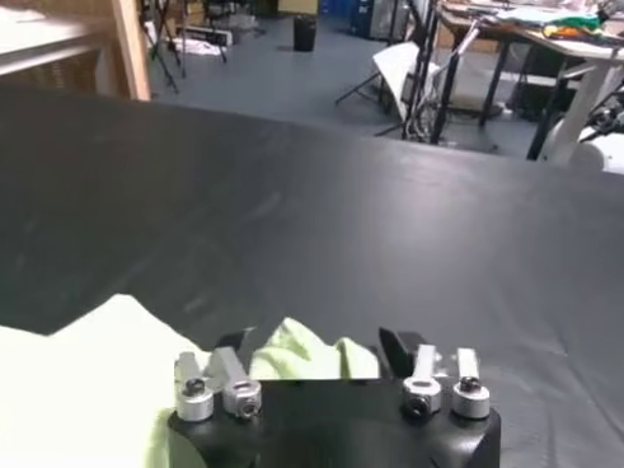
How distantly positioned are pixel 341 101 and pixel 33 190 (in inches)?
127.02

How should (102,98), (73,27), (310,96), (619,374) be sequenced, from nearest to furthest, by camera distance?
(619,374)
(102,98)
(73,27)
(310,96)

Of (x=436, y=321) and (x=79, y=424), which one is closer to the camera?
(x=79, y=424)

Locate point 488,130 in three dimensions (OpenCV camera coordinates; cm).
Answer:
(126.7, -74.2, 304.4)

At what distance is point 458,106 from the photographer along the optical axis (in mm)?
3332

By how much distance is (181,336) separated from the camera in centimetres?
22.9

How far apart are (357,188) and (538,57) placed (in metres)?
3.599

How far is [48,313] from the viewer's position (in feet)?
0.760

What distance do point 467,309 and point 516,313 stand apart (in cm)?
3.1

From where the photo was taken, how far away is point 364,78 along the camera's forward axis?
4.016 meters

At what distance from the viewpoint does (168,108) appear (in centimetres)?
51.5

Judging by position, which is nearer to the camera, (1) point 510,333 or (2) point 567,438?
(2) point 567,438

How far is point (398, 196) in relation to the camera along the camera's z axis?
0.377 meters

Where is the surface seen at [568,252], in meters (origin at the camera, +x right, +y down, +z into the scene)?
(0.197, 0.014, 0.325)

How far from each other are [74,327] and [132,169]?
0.201 meters

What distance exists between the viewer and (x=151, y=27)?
385.9 cm

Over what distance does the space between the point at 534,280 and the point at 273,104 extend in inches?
122.01

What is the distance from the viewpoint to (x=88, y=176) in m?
0.365

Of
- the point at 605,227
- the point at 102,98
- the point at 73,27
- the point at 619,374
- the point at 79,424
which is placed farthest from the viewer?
the point at 73,27

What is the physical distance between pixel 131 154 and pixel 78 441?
28.4cm

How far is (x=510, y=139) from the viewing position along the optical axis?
9.593 feet

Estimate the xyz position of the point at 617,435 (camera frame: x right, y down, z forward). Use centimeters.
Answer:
(14.4, 9.5, 19.9)

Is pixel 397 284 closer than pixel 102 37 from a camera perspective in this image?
Yes
